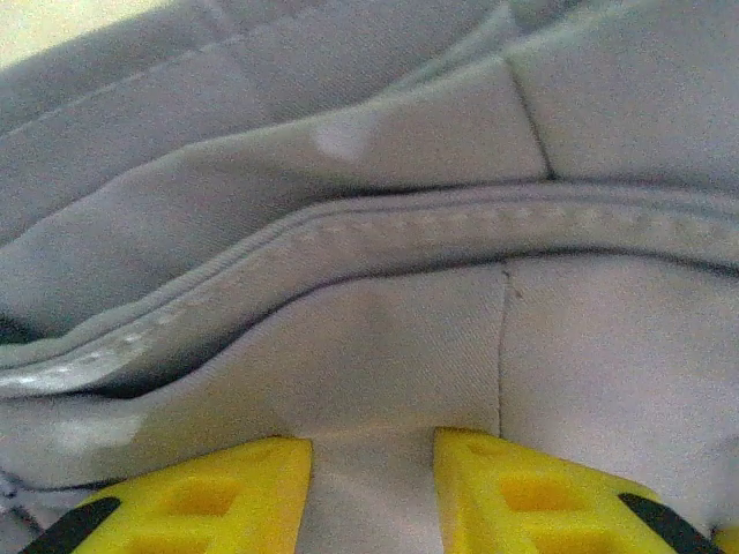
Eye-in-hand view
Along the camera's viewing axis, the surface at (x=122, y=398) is 8 cm out.
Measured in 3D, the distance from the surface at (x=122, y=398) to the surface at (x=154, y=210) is 4 cm.
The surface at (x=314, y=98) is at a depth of 7 cm.
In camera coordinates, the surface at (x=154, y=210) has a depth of 7 cm.
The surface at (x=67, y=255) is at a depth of 7 cm.
